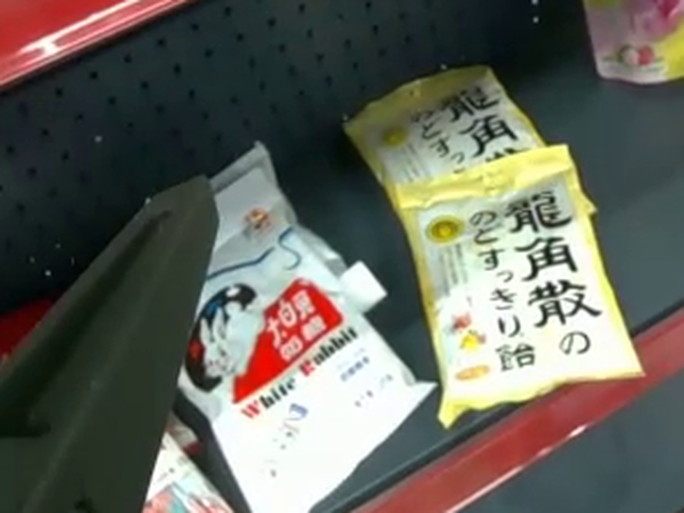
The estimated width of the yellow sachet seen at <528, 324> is 122 millimetres.
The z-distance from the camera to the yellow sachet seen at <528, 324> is 497 millimetres.
